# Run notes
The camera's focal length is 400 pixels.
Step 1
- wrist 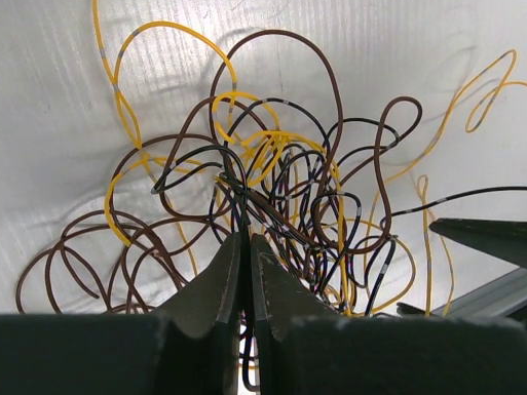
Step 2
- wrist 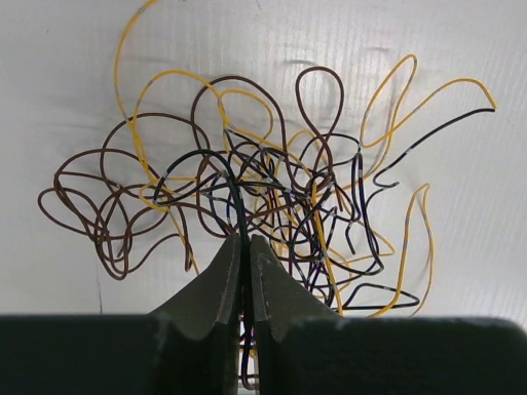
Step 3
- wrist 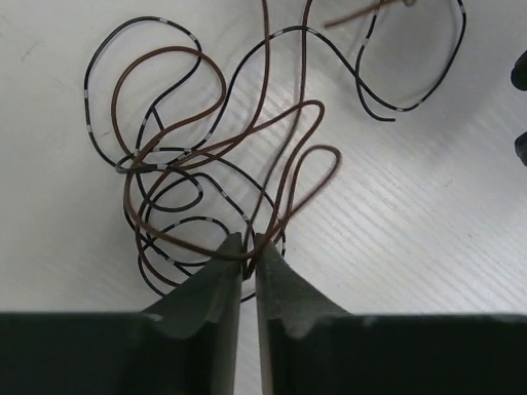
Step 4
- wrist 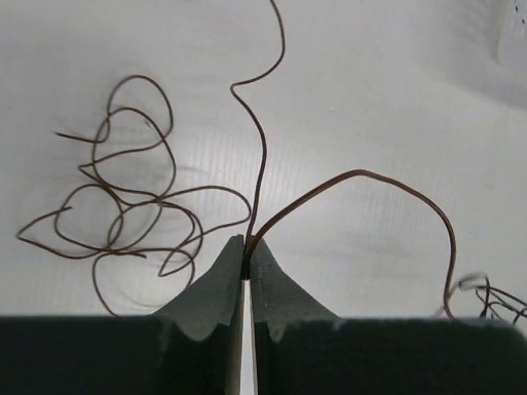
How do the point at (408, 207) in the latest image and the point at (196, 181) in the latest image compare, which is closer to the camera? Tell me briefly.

The point at (196, 181) in the latest image, it seems.

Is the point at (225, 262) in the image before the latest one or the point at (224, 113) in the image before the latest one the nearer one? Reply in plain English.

the point at (225, 262) in the image before the latest one

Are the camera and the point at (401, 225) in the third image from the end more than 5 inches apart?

yes

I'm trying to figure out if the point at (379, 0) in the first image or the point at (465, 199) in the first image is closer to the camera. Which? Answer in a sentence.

That would be the point at (379, 0) in the first image.

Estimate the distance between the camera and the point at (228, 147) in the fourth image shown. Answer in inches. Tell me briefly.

Somewhere near 11.3 inches.

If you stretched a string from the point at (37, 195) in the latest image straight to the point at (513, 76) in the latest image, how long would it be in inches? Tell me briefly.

Around 15.3 inches, point to point.

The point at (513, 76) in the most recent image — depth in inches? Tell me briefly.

Close to 13.8 inches.

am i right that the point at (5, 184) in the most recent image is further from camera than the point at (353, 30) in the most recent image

no

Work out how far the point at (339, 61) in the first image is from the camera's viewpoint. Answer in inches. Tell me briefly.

Roughly 8.1 inches from the viewpoint.

